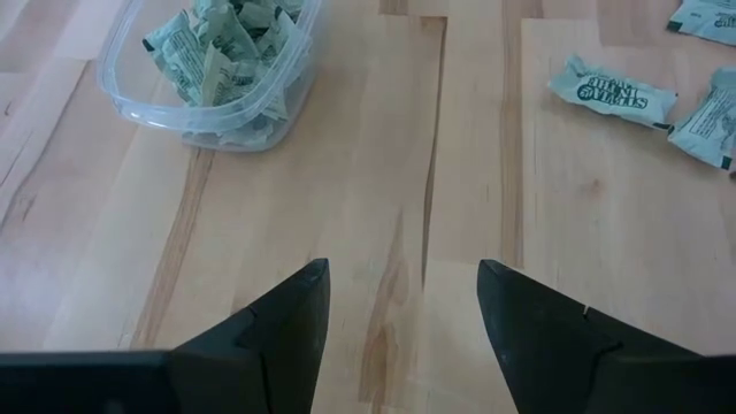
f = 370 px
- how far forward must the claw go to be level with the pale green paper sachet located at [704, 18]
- About 13.2 centimeters, forward only.
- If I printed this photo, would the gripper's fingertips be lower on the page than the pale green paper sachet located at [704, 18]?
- Yes.
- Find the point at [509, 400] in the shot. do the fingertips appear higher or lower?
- In the shot, the fingertips appear higher than the point at [509, 400].
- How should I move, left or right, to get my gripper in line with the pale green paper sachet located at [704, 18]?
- Right, I think.
